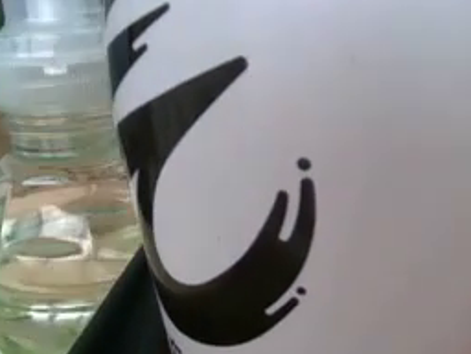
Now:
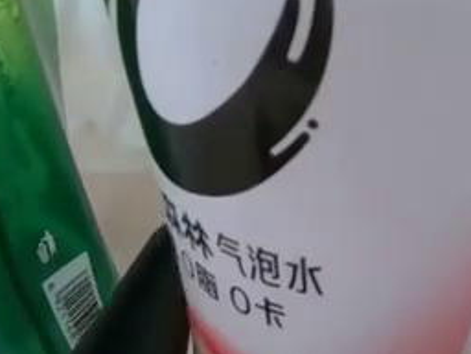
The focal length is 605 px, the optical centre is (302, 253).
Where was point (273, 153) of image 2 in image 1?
moved
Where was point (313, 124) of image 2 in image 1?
moved
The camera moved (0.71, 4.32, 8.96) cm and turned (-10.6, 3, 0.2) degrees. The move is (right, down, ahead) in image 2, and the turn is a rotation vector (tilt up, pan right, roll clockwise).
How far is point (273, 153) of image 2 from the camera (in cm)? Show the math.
Same point in image 1: it moved, so can't triangulate
Estimated depth ≈ 6.3 cm
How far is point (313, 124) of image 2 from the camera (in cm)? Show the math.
Same point in image 1: it moved, so can't triangulate
Estimated depth ≈ 6.0 cm
